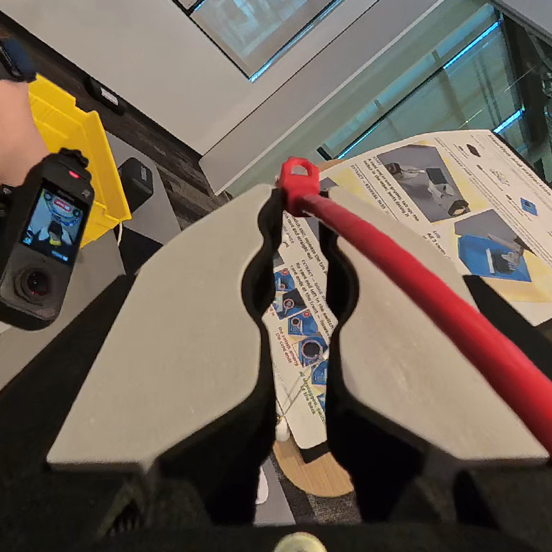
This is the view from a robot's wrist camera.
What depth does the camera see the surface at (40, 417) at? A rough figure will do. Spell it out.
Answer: three inches
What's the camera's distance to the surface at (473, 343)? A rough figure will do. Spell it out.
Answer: three inches
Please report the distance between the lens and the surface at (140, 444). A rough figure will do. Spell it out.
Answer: three inches
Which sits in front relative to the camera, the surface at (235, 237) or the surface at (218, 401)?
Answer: the surface at (218, 401)
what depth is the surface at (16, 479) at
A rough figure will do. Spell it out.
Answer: three inches
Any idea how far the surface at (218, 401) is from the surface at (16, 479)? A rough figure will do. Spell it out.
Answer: one inch
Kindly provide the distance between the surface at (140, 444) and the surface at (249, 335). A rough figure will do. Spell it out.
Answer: one inch
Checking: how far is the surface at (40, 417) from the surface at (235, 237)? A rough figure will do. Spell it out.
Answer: two inches
